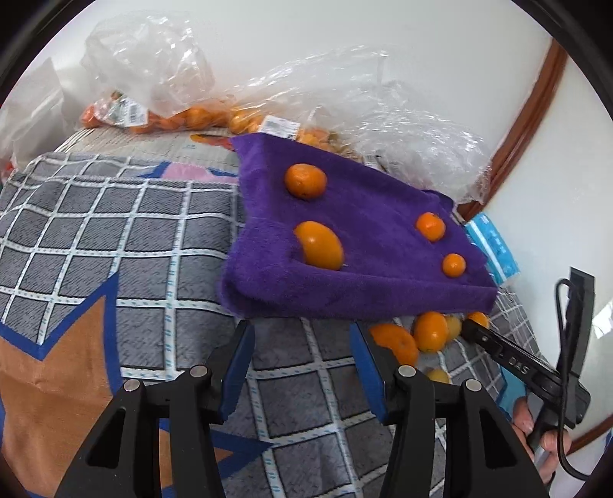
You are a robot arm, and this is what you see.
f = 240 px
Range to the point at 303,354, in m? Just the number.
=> 0.133
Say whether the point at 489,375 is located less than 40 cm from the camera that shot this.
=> yes
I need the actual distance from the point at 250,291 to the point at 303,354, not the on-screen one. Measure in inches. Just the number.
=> 1.9
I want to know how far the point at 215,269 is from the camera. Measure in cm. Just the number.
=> 14.2
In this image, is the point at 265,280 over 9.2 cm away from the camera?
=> yes
